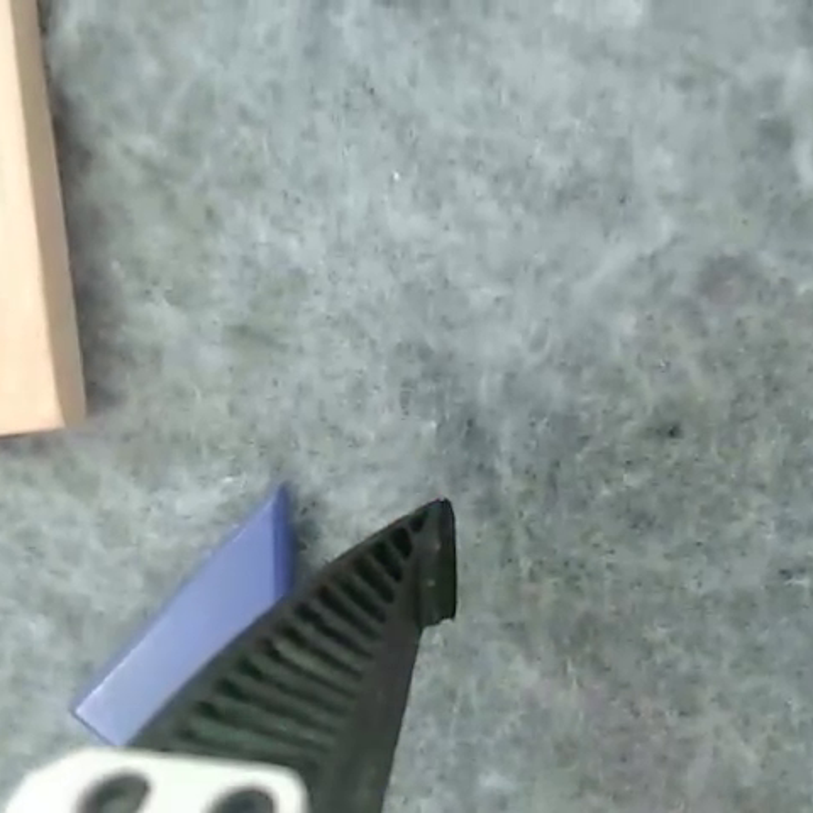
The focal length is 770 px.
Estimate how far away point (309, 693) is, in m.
0.09
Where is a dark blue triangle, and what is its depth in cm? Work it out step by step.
Pixel: (246, 576)
Edges: (95, 732), (290, 532)
Size in the image = √((290 - 95)² + (732 - 532)²) = 279 px
Physical size ≈ 4.6 cm
Distance from the camera = focal length · physical size / size in the image = 770 · 4.6 / 279 = 12.7 cm
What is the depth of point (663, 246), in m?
0.14
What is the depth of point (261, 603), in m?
0.13
